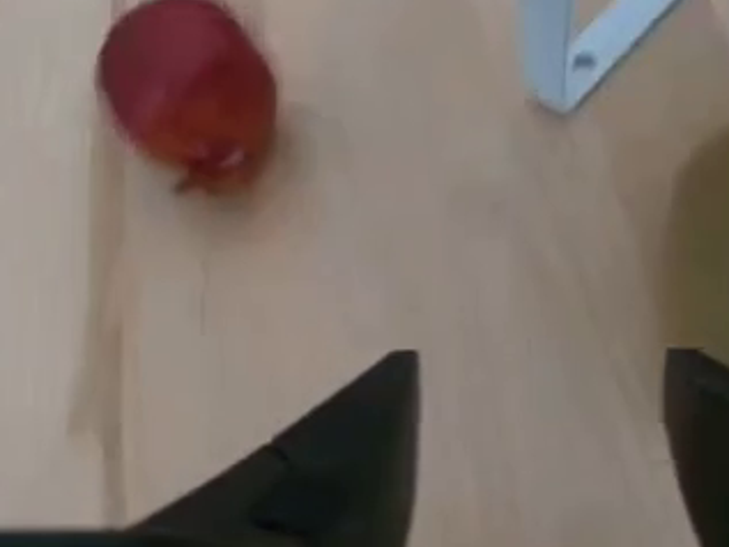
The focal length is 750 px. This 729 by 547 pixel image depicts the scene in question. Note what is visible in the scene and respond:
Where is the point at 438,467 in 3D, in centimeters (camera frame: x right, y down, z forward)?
(1.8, 4.6, 17.6)

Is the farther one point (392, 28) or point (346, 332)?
point (392, 28)

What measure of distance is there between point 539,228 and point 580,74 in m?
0.053

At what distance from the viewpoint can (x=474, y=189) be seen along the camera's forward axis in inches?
8.10

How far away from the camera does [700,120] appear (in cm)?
20.0

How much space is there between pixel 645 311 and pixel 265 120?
115 millimetres

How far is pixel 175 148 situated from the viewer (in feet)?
0.649

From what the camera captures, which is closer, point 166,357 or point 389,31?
point 166,357

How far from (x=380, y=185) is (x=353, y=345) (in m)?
0.048

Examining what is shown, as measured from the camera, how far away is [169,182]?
8.94 inches

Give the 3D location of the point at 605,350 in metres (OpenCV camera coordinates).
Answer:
(0.060, 0.019, 0.179)

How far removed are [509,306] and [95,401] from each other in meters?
0.109

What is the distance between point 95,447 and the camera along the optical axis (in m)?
0.196

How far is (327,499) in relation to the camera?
64 mm

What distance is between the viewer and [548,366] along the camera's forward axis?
0.180 meters

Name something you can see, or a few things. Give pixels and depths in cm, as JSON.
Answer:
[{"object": "red ball", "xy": [189, 83], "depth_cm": 19.2}]

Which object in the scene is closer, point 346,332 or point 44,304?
point 346,332

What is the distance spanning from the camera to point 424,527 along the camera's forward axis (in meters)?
0.171
